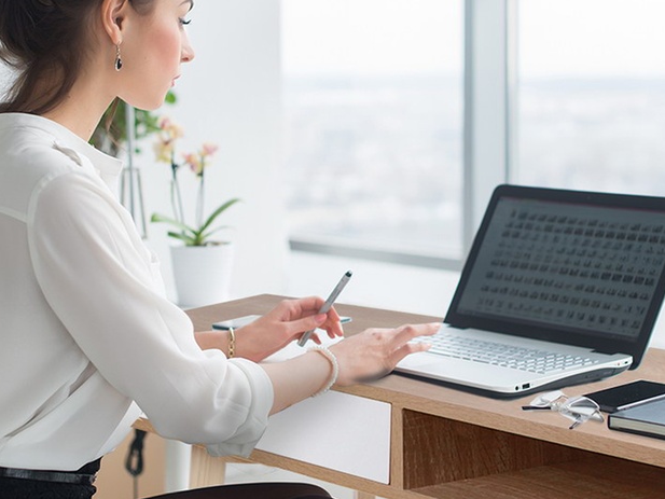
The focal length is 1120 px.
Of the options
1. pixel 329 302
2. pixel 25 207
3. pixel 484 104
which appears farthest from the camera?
pixel 484 104

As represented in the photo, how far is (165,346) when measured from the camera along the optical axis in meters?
1.29

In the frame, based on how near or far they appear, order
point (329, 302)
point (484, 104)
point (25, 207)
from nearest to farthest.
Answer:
point (25, 207), point (329, 302), point (484, 104)

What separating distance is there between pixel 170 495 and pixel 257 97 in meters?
2.35

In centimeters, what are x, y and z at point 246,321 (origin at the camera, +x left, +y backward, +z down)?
(14, -185, 12)

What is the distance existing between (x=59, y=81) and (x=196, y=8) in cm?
227

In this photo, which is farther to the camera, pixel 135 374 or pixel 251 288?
pixel 251 288

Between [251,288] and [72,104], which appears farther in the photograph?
[251,288]

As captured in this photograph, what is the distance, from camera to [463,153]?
3.79 metres

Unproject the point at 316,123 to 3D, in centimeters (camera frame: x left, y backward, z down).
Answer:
(6, -431, -48)

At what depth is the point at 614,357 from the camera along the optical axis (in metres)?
1.51

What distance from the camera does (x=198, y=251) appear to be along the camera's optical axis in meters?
3.06

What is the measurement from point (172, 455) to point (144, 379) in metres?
1.20

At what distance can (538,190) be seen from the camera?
1.74m

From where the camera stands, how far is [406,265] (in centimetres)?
405

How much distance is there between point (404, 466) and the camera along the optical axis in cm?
145

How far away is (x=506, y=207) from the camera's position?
5.77 ft

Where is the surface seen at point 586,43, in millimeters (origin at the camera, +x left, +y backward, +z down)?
(-803, -3510, -650)

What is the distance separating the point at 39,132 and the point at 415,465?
2.08 feet

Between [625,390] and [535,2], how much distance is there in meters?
2.51

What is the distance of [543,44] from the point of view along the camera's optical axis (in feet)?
12.0

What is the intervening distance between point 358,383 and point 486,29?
2463mm
